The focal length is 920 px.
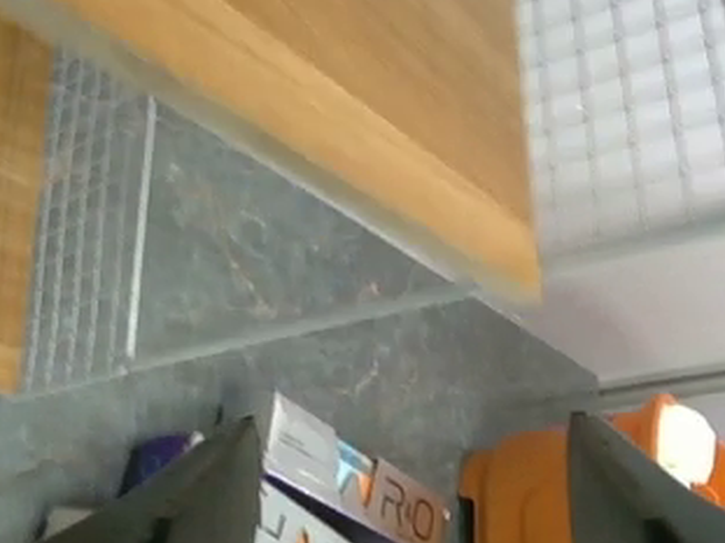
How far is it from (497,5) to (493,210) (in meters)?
0.07

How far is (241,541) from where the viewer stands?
13.3 centimetres

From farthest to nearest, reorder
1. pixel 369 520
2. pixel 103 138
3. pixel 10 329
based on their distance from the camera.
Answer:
pixel 369 520 > pixel 103 138 > pixel 10 329

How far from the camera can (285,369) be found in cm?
57.4

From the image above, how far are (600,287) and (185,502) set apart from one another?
2.459 feet

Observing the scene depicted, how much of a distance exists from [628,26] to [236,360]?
0.33m

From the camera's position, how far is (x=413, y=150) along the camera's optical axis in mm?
222

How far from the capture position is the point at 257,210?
23.06 inches

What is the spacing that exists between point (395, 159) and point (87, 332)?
212mm

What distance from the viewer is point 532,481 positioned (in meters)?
0.69

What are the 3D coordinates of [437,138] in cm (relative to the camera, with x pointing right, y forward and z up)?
(1.9, 23.3, 3.3)

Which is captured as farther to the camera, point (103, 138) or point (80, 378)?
point (103, 138)

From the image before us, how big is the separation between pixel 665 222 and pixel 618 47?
0.06 m

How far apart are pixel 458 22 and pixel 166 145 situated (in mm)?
301

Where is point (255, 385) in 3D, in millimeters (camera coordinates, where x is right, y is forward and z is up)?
(-63, 546, -68)

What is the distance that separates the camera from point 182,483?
4.39 inches

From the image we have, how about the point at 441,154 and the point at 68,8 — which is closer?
the point at 68,8

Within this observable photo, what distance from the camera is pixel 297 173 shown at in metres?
0.19

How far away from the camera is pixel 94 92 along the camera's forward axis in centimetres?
48.7

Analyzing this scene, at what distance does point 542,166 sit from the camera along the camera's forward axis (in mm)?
282

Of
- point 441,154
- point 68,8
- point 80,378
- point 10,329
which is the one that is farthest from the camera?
point 10,329

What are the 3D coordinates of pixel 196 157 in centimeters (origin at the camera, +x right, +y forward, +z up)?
(-9.6, 54.6, 6.6)

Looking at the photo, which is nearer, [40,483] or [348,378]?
[40,483]
